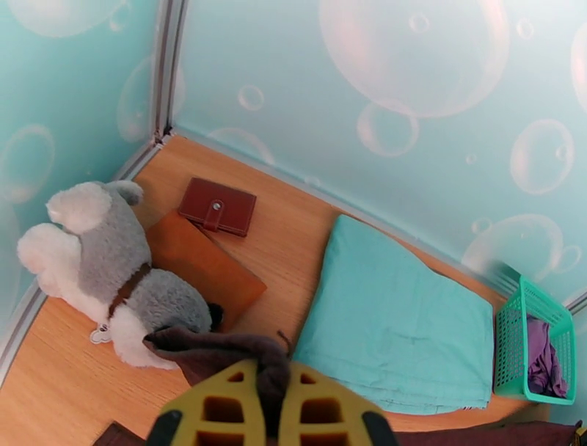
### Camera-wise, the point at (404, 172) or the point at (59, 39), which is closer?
the point at (59, 39)

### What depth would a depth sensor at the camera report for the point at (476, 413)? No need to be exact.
37 centimeters

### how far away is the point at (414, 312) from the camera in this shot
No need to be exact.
43 centimeters

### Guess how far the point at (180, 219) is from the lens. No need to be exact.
42 centimeters

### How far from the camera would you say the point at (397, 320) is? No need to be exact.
42 centimeters

